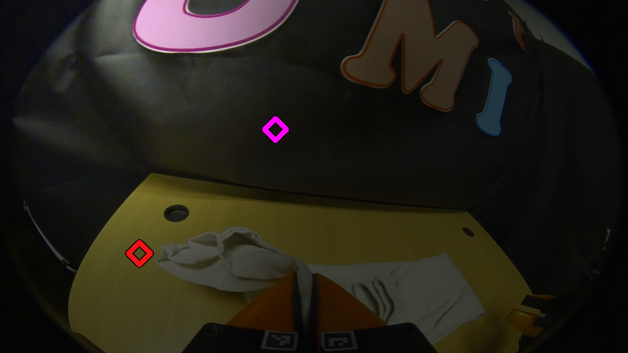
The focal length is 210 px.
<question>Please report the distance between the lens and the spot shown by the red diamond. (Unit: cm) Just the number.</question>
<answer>24.3</answer>
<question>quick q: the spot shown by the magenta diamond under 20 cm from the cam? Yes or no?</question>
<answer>no</answer>
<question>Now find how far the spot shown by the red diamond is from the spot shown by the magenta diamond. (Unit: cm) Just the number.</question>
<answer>35.2</answer>
